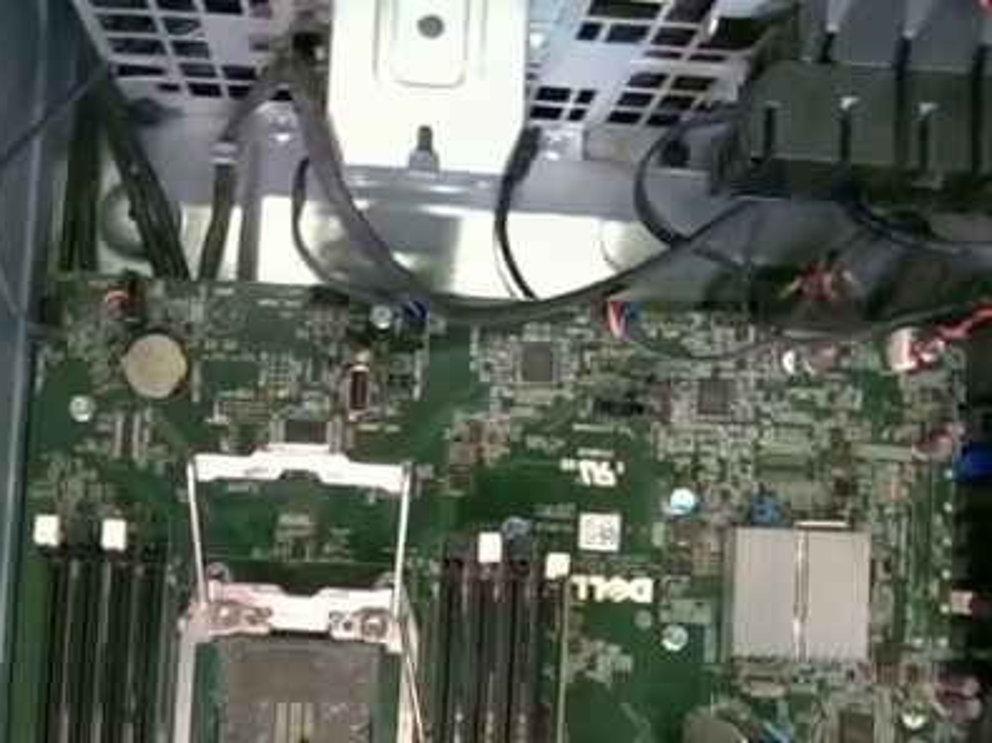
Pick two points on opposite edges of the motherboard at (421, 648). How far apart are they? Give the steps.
Real size ≈ 30.2 cm
Opposite edges: (16, 629), (954, 675)
Apparent size = √((954 − 16)² + (675 − 629)²) = 939 px
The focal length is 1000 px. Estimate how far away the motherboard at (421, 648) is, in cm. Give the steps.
Distance = focal length × real size / apparent size = 1000 × 30.2 / 939 = 32.2 cm
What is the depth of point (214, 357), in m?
0.322
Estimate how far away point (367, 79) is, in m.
0.243
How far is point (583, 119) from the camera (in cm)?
33.0
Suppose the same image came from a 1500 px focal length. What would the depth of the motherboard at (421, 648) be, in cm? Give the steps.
Distance = focal length × real size / apparent size = 1500 × 30.2 / 939 = 48.2 cm
